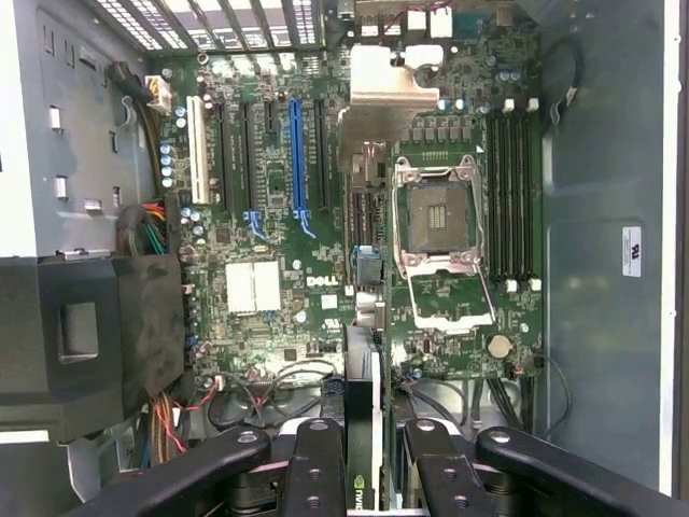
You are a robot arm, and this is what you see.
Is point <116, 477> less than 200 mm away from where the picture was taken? no
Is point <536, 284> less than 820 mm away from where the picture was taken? yes
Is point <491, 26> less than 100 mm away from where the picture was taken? no
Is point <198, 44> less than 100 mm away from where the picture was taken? no
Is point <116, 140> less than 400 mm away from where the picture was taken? yes
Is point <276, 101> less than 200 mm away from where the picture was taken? no
